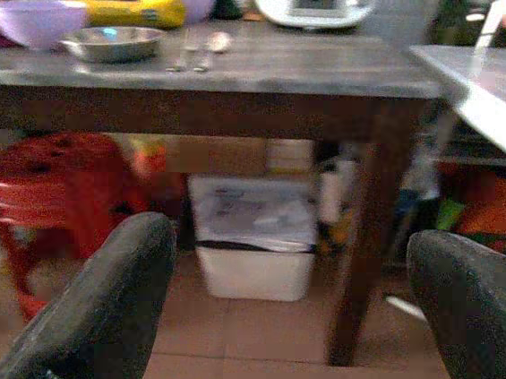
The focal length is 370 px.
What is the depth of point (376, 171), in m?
0.573
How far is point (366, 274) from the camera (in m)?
0.712
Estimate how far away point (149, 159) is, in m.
1.138
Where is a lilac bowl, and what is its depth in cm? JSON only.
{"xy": [36, 24], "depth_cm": 55.6}
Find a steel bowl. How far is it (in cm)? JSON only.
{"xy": [121, 44], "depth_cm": 51.4}
